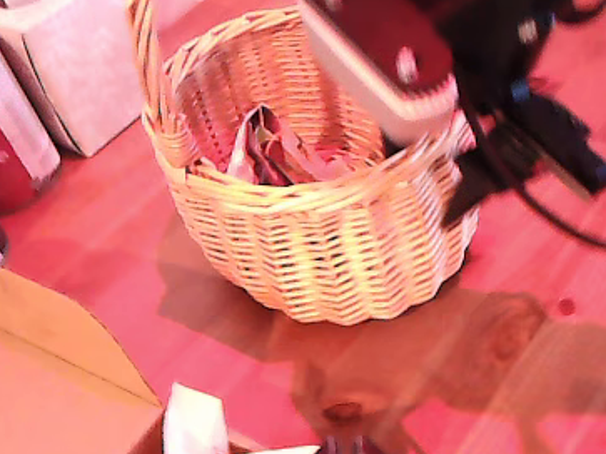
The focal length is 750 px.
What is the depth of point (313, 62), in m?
0.517
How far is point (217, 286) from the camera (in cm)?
52.9
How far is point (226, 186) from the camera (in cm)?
40.0
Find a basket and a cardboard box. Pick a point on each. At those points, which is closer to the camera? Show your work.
Basket: pixel (354, 247), depth ≈ 40.8 cm
Cardboard box: pixel (65, 42), depth ≈ 60.5 cm
Comparison: 40.8 < 60.5
Closer to the camera: basket
